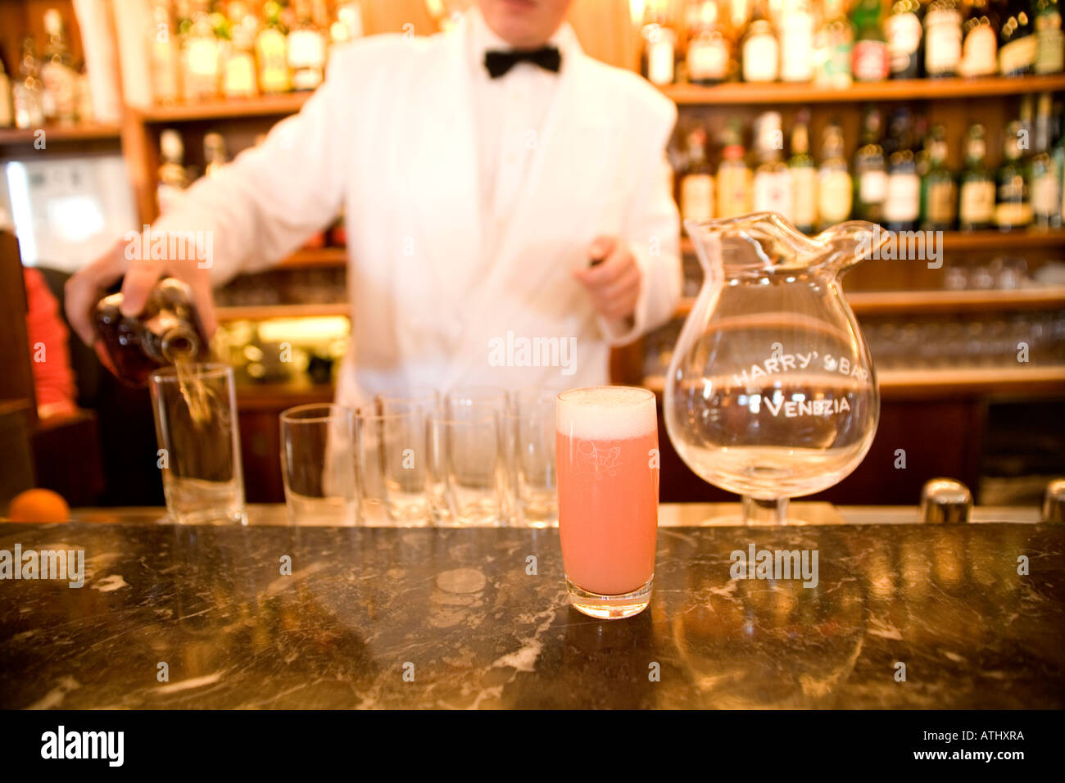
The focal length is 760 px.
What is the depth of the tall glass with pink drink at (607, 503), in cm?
66.9
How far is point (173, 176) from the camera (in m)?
2.721
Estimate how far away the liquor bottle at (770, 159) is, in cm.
256.8
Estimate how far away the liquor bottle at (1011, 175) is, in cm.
263.5
